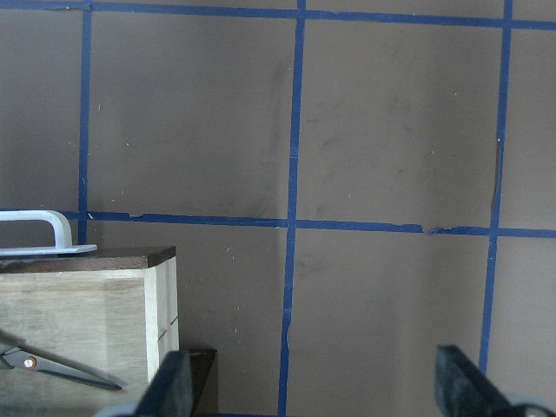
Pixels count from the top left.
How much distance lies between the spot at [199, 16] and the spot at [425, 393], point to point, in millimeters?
513

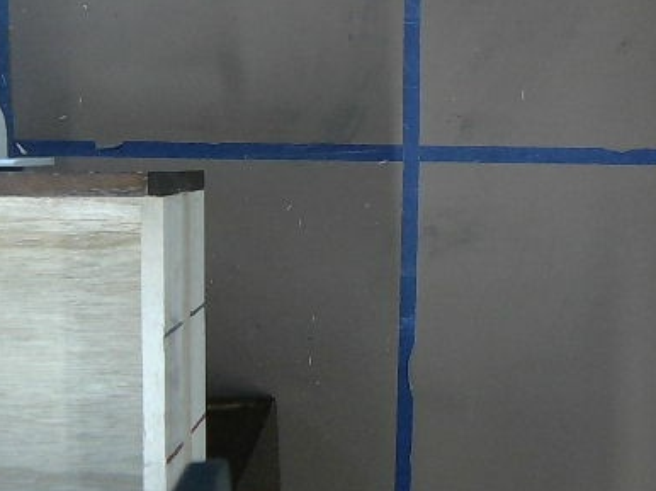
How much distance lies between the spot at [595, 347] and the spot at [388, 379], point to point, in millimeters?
129

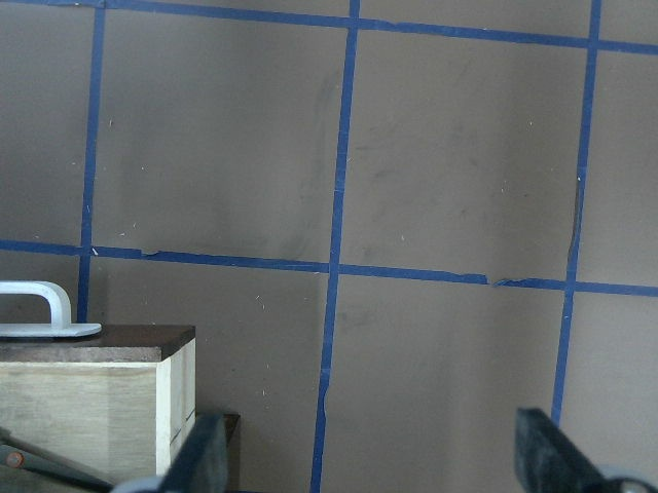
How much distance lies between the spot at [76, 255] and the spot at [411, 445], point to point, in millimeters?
383

